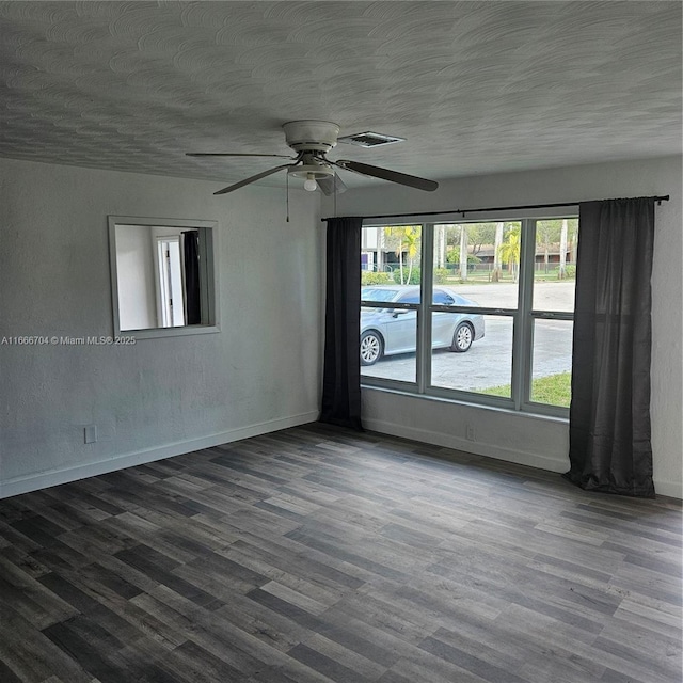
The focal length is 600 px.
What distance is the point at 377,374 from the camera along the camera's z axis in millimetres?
6039

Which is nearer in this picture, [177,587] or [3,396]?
[177,587]

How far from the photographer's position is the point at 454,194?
5133mm

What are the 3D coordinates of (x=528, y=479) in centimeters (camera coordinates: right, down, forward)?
(143, 106, 456)

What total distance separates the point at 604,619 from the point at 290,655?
1470 mm

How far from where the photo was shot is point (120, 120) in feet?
9.89

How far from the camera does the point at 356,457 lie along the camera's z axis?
5113 millimetres

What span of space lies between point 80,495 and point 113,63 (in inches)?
124

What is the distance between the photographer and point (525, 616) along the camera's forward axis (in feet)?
9.23

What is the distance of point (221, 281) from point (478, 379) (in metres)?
2.47

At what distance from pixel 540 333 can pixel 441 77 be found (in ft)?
9.78

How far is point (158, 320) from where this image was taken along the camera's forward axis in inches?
295

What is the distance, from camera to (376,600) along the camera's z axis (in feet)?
9.69

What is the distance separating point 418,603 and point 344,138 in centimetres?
252

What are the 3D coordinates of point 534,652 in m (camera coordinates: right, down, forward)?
(0.82, 1.33, 2.55)

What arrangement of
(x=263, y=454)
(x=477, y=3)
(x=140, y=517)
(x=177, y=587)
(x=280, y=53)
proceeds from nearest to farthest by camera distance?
(x=477, y=3) → (x=280, y=53) → (x=177, y=587) → (x=140, y=517) → (x=263, y=454)

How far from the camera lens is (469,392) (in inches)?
212

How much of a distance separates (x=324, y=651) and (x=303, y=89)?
7.83ft

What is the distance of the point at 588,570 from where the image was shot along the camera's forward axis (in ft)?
10.6

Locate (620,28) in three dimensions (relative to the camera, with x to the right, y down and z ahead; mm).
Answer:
(873, -980, 1863)

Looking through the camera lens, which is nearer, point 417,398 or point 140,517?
point 140,517

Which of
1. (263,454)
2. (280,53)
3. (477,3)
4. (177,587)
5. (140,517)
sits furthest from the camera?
(263,454)

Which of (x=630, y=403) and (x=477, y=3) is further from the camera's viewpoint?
(x=630, y=403)
